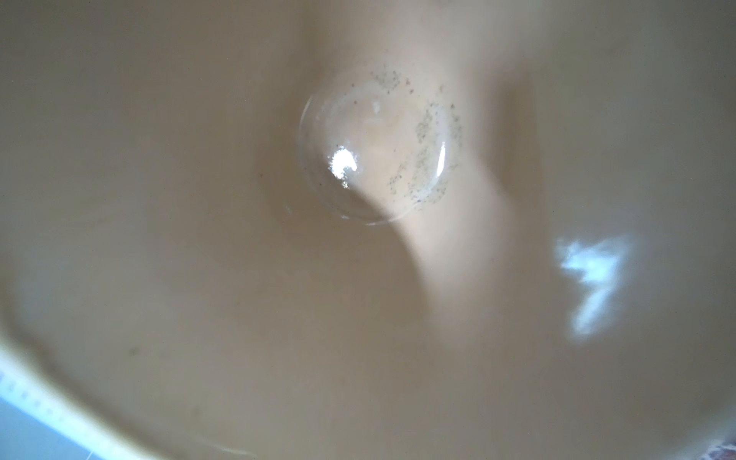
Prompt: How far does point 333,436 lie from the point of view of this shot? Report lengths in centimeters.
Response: 6.2 cm

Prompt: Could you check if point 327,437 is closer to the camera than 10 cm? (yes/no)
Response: yes

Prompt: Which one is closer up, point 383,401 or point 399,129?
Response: point 383,401

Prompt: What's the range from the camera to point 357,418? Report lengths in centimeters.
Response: 7.2 cm

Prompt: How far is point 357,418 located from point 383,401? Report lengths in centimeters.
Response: 0.9 cm

